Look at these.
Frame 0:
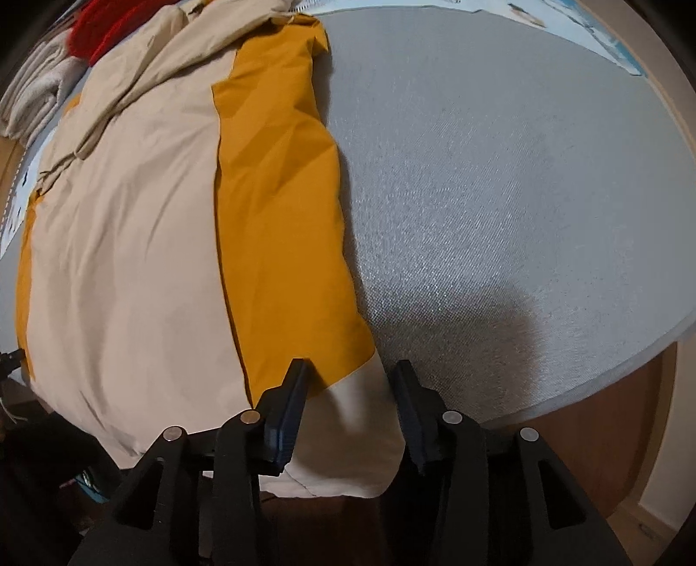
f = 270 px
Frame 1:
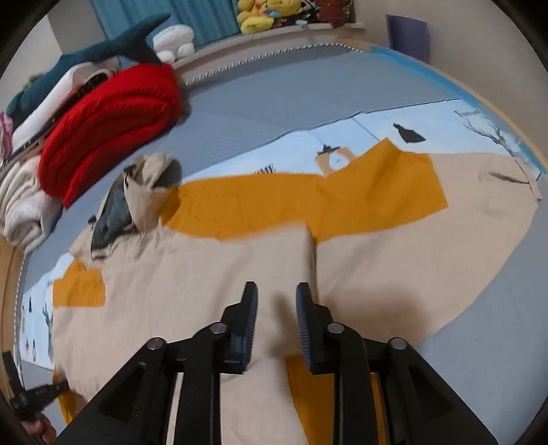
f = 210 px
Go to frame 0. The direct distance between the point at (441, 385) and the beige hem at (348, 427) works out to 5.0 centimeters.
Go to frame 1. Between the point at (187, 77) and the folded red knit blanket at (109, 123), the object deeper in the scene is the point at (187, 77).
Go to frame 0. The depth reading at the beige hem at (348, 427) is 11.6 centimeters.
